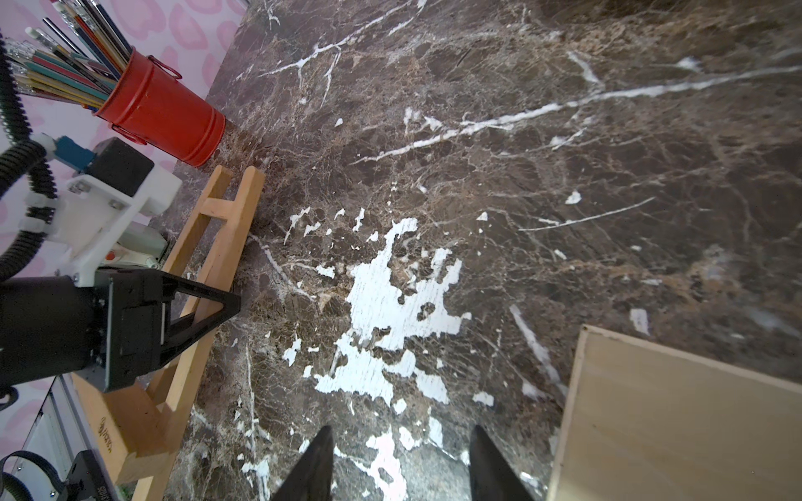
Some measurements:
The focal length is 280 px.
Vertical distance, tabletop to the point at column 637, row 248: 0.0 cm
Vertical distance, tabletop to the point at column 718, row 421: 0.0 cm
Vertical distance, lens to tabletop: 17.8 cm
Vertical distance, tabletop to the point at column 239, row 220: 3.4 cm
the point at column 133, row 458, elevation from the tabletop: 7.4 cm
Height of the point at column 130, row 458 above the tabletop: 7.6 cm
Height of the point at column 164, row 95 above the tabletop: 7.6 cm
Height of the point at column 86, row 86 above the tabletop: 13.2 cm
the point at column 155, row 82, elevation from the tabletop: 8.9 cm
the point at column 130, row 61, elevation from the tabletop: 11.5 cm
